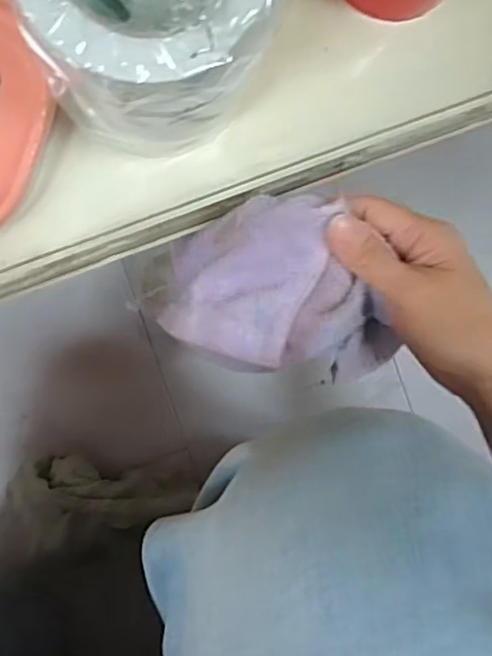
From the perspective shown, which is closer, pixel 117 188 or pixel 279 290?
pixel 279 290

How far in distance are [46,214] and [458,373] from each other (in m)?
0.269

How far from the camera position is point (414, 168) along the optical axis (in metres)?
0.637

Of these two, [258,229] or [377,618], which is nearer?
[377,618]

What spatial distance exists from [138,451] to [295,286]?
0.272 m

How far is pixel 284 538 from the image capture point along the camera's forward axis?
8.20 inches

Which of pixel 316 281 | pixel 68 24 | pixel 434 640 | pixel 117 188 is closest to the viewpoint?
pixel 434 640

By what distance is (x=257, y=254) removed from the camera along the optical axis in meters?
0.376

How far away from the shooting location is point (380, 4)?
392 millimetres

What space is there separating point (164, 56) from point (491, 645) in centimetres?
22.8

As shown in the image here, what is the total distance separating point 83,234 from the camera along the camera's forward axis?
411 mm

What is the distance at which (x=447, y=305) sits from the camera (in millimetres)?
346

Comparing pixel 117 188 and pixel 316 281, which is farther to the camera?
pixel 117 188

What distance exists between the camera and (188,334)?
0.395 meters

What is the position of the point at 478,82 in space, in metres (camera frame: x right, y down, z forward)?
(0.165, -0.177, 0.451)

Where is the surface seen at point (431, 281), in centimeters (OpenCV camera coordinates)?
(9.9, -2.7, 34.8)

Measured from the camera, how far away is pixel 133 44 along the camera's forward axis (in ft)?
0.784

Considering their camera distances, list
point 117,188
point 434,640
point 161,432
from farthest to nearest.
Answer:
point 161,432 → point 117,188 → point 434,640

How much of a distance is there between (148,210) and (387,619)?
0.295m

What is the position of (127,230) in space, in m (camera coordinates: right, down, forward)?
(-0.082, -0.068, 0.422)

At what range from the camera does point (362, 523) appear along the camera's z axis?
20.5cm

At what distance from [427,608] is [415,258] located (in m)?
0.201

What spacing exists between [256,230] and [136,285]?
21.0 centimetres
